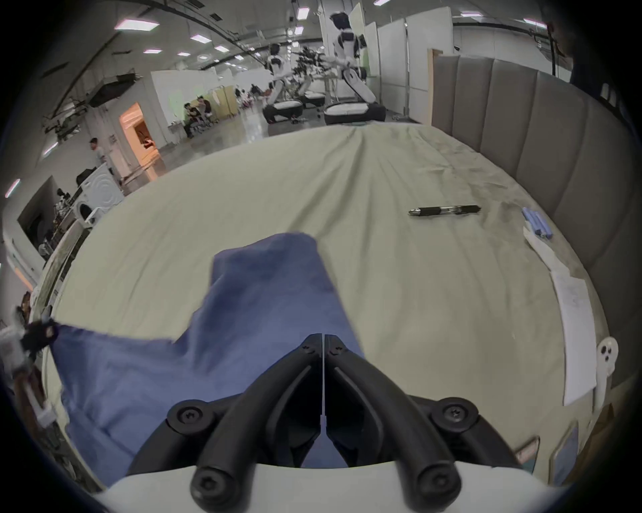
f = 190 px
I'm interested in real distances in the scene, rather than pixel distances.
the point at [357, 243] ↔ the point at [188, 122] distance	288.6 inches
lens-to-point at [429, 174] distance	13.0 inches
distance the point at [429, 174] to the point at [282, 253]	13.3 inches
distance between the point at [445, 269] and the point at [436, 111]	30.4 inches
far object the point at [282, 253] vs the point at [452, 140]	The point at [452, 140]
viewer distance to the point at [445, 269]	7.7 inches
